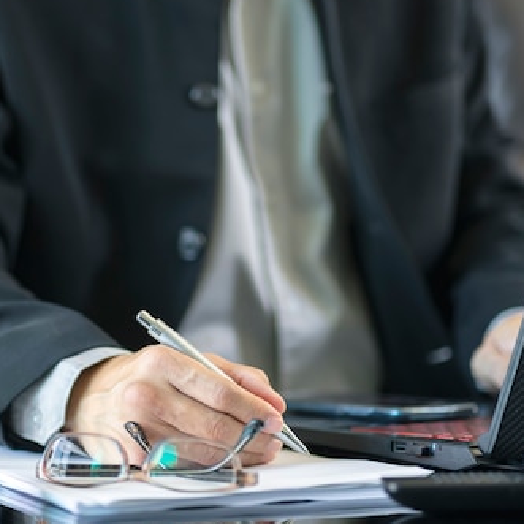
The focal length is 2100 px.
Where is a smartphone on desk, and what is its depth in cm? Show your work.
Position in the image: (383, 407)
Opposite edges: (285, 406), (477, 410)
Size in the image = √((477 − 285)² + (410 − 406)²) = 192 px
Real size ≈ 13.5 cm
Distance = focal length × real size / size in the image = 2100 × 13.5 / 192 = 147.7 cm
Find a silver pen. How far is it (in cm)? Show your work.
Position in the image: (201, 358)
Opposite edges: (140, 312), (307, 451)
Size in the image = √((307 − 140)² + (451 − 312)²) = 217 px
Real size ≈ 13.3 cm
Distance = focal length × real size / size in the image = 2100 × 13.3 / 217 = 128.7 cm
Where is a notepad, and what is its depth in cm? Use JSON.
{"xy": [168, 507], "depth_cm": 115.1}
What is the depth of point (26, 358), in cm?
141.4
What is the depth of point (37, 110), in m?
1.792
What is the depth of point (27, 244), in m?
1.835
